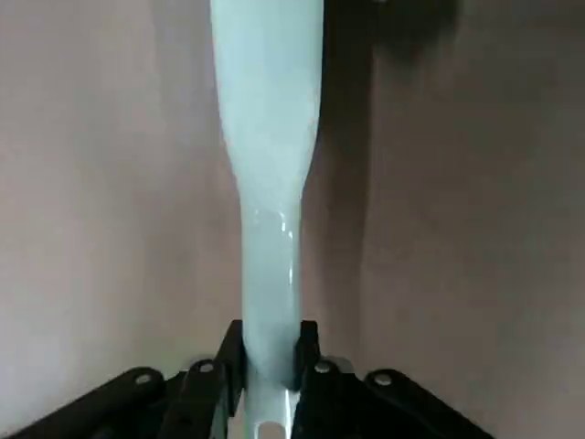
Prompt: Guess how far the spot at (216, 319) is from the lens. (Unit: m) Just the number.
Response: 0.244

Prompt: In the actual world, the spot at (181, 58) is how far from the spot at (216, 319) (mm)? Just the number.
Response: 164

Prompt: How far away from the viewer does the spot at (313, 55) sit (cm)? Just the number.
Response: 12.0

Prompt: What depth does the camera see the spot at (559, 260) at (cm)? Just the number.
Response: 17.7

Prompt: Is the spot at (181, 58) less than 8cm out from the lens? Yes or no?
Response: No.

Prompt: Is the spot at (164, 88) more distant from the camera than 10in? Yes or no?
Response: No.

